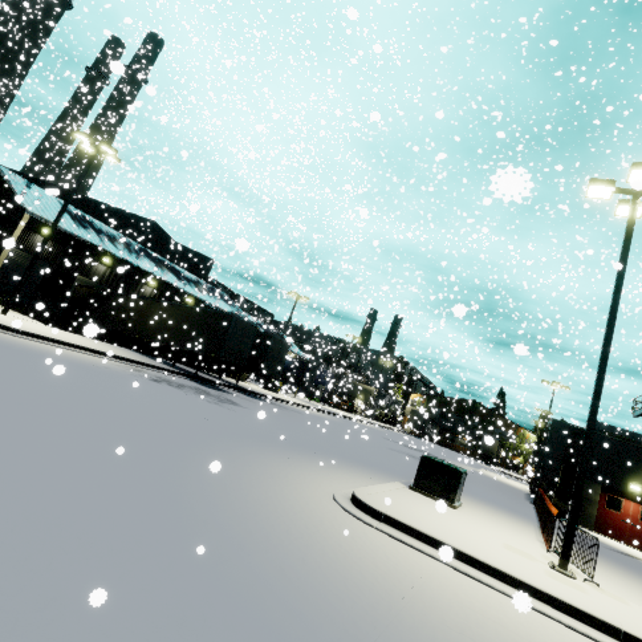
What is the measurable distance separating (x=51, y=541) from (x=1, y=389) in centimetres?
617

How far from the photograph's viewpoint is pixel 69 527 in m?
4.75

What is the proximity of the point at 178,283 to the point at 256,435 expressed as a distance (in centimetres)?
2354

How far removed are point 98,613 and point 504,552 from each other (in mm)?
8802

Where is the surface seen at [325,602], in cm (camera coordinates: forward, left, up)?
(509, -7, -314)

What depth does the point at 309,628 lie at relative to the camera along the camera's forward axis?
4.45 m

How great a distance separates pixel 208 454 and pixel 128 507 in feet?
14.2

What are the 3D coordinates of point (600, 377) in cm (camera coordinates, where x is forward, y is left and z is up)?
(1033, -694, -137)

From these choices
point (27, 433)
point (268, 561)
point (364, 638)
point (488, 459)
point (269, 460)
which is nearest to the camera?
point (364, 638)

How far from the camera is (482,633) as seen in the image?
577 centimetres

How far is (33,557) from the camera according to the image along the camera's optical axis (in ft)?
13.2

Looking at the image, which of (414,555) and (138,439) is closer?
(414,555)

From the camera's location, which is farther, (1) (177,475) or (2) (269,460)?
(2) (269,460)

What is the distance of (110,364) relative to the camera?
65.4ft

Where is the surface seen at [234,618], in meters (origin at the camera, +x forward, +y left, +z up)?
(4.16, 0.77, -2.68)

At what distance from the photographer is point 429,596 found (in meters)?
6.36

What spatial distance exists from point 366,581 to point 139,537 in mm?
3056

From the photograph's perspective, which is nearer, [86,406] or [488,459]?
[86,406]

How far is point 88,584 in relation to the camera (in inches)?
154

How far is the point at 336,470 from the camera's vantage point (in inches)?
547

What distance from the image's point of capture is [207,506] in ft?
22.2

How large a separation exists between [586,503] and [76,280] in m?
37.4

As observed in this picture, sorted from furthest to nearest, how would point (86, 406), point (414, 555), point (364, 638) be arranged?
point (86, 406) > point (414, 555) > point (364, 638)
